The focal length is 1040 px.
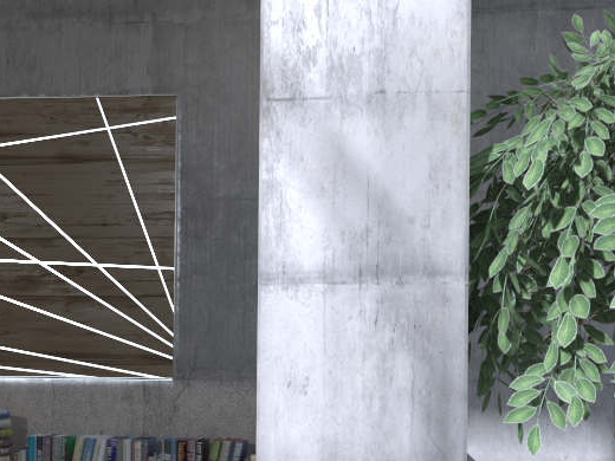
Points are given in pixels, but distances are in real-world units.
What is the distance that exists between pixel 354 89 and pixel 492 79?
11.6ft

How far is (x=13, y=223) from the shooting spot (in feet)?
18.6

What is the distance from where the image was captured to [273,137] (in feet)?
6.74

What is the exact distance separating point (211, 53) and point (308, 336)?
387 cm

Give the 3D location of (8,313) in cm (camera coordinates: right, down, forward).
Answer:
(-161, 45, 558)

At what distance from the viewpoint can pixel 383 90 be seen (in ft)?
6.68

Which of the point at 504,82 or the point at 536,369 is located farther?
the point at 504,82

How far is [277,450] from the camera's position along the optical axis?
6.50 feet

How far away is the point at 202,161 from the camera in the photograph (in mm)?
5602

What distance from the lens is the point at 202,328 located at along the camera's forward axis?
549 centimetres

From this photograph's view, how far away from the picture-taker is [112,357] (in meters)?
5.50

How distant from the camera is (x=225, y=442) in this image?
16.9 ft

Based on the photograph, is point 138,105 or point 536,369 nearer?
point 536,369

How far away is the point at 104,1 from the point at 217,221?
1352mm

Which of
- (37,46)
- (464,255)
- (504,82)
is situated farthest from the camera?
(37,46)

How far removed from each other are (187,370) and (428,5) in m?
3.73

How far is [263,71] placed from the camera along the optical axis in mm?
2074

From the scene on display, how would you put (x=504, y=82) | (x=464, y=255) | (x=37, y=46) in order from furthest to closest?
(x=37, y=46) → (x=504, y=82) → (x=464, y=255)

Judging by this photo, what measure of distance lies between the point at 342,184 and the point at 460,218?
236 millimetres

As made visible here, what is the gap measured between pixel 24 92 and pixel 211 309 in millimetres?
1580

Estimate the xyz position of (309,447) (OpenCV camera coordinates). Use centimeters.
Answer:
(0, 42, 197)

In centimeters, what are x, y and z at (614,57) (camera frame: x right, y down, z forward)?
(57, -32, 197)

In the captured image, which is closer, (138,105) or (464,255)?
(464,255)
